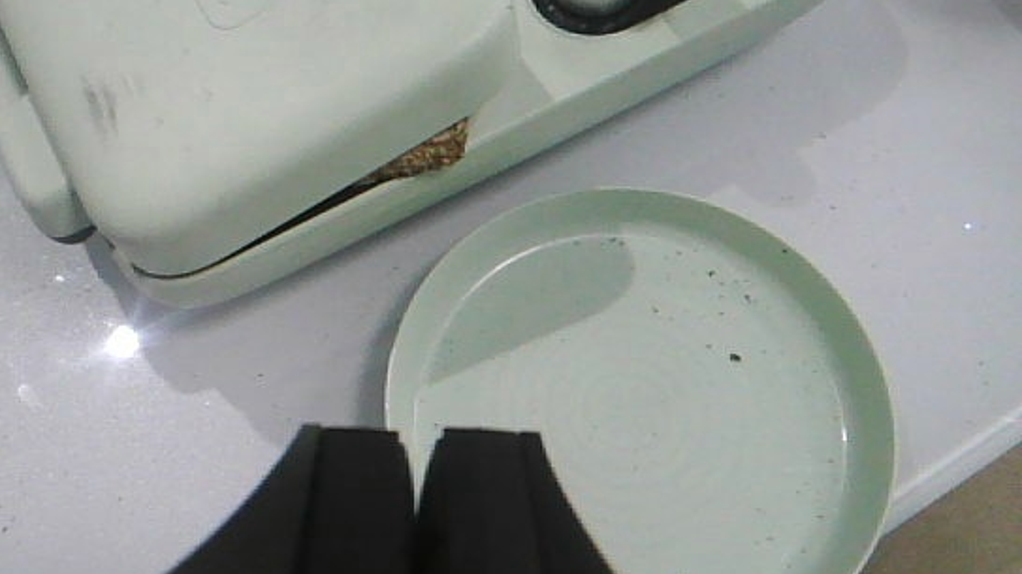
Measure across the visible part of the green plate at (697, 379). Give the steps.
Actual span ≈ 18.5 cm
Edge pixels: (449, 252), (871, 548)
Span in the image = √((871 − 449)² + (548 − 252)²) = 515 px
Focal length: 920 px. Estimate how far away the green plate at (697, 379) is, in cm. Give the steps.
Distance from the camera = focal length × actual span ÷ span in the image = 920 × 18.5 ÷ 515 = 33.0 cm
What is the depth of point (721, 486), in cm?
34.1
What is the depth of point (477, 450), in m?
0.109
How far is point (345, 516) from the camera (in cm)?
9.5
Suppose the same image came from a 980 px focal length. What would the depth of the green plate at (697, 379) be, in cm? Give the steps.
Distance from the camera = focal length × actual span ÷ span in the image = 980 × 18.5 ÷ 515 = 35.2 cm
